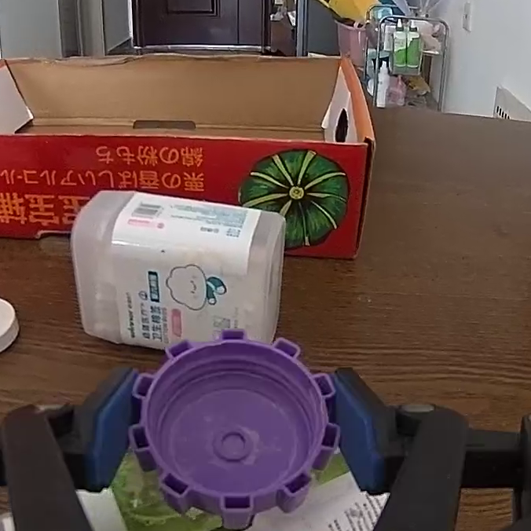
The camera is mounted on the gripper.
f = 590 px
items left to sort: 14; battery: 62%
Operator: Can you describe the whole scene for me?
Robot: A gripper with blue pads holds a purple, gear-edged round plastic piece above a dark wooden table. Behind it are a clear plastic container with a white label lying on its side and an open red cardboard box printed with a green pumpkin. In the background there is a dark door and a rolling cart loaded with bottles and other household items.
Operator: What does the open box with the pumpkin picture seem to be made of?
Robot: It seems to be made of cardboard.
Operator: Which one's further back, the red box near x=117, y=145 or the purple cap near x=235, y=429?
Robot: the red box
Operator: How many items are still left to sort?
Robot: There are 14 items left to sort.
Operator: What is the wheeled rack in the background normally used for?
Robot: Storing and moving household items
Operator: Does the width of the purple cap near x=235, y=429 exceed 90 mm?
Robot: no
